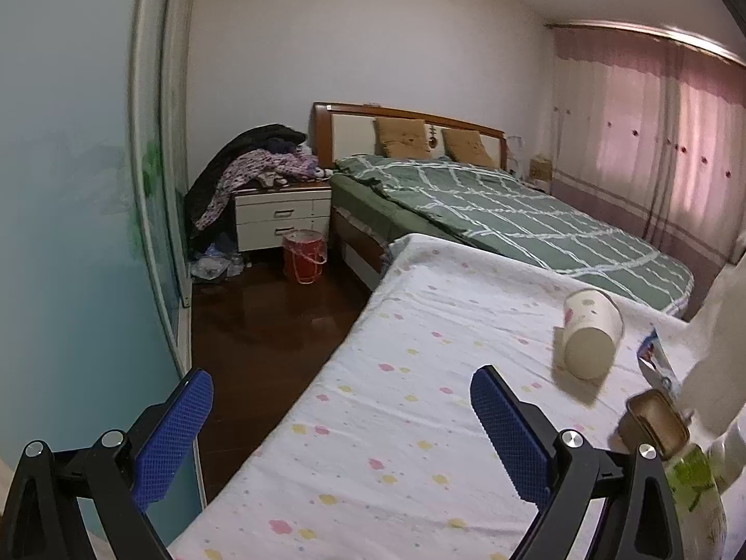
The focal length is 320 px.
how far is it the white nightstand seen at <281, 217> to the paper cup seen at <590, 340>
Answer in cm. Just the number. 180.1
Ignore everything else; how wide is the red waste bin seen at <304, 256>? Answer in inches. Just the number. 9.8
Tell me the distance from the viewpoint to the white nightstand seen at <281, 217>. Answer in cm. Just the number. 186.7
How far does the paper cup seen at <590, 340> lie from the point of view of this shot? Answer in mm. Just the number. 213
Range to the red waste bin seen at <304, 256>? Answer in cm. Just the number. 178.7
